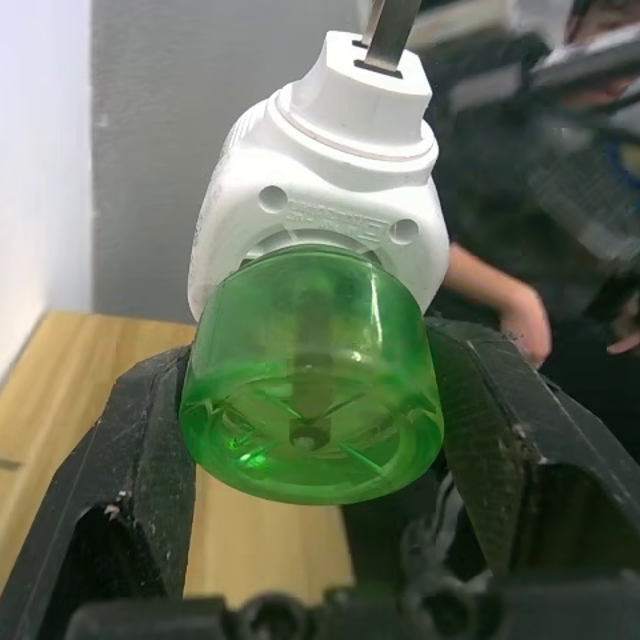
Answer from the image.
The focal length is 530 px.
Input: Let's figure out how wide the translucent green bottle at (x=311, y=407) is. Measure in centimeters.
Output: ~4.0 cm
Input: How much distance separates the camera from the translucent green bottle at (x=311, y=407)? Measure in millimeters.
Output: ~85 mm
